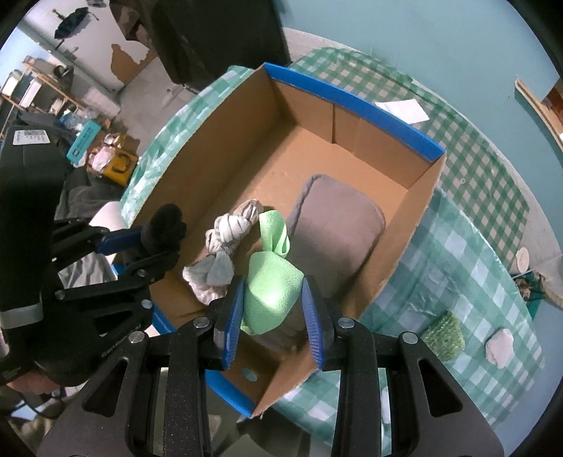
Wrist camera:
Of point [447, 207] and point [117, 113], the one in front from the camera's view is point [447, 207].
Looking at point [128, 178] and point [286, 278], the camera sits closer to point [286, 278].
Of point [299, 310] and point [391, 256], the one in front from the camera's view is point [391, 256].
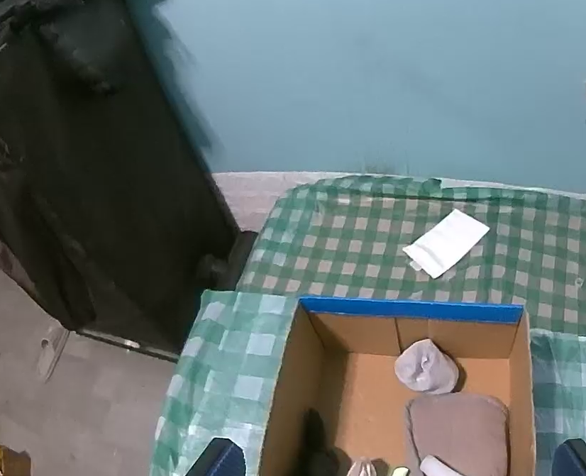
Of point [58, 255] and point [59, 119], the one in front from the camera's view is point [59, 119].
Looking at point [169, 225] and point [449, 423], the camera sits closer to point [449, 423].
Of point [77, 59] and point [363, 151], the one in front from the camera's view is point [77, 59].
